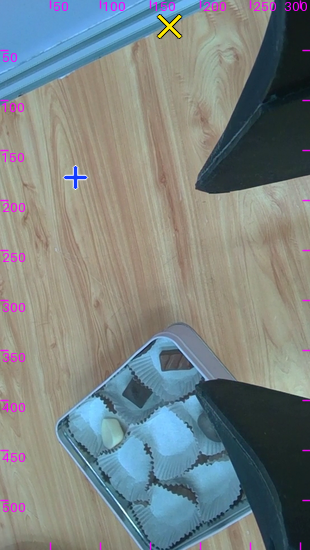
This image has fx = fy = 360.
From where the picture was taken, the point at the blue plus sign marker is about 425 mm away.
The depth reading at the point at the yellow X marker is 374 mm.
